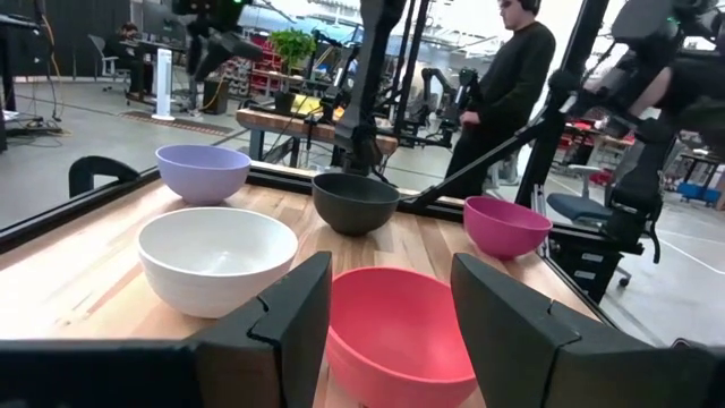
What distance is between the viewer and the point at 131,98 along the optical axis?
5.01 metres

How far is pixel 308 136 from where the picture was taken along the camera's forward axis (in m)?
1.77

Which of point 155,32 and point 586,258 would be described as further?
point 155,32

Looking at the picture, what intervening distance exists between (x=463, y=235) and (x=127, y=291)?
1.835 feet

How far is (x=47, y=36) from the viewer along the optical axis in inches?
142.29

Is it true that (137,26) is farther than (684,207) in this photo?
No

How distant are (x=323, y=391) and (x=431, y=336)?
0.12m

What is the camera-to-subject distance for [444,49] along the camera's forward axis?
4.37 meters

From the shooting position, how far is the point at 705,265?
3719mm

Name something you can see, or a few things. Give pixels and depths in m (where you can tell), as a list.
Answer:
- red bowl (395, 333): 0.374 m
- person (505, 92)

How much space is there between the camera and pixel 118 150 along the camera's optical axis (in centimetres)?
343.3

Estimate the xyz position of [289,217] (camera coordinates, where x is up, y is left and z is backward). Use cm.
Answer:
(-1.7, 13.2, -64.0)

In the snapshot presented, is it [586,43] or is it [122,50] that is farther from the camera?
[122,50]

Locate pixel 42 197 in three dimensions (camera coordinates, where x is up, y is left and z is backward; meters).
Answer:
(0.061, 2.083, -2.343)

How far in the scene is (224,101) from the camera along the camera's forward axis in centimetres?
503.0

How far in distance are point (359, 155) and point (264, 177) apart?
0.684 ft

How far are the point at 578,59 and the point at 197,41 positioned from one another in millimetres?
666

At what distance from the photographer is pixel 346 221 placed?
574 mm
